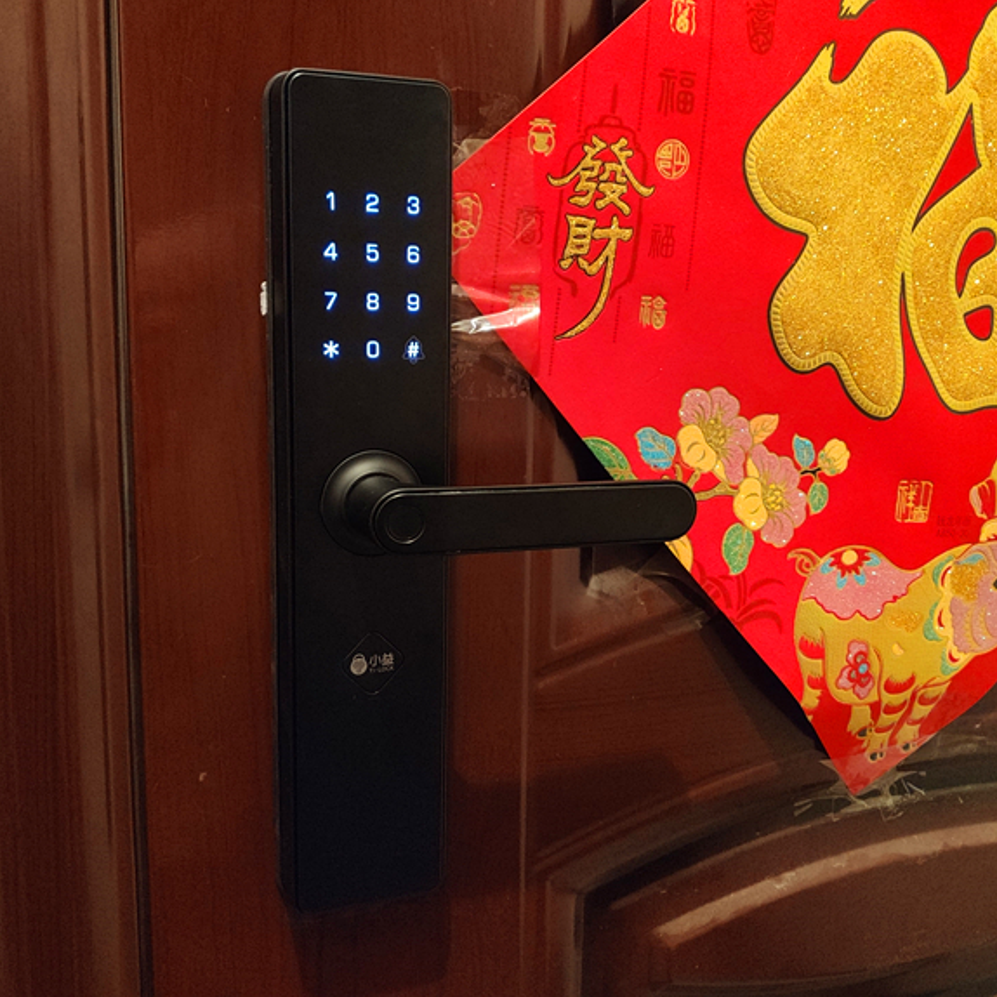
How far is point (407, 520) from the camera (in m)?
0.392
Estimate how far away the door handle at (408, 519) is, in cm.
42.8
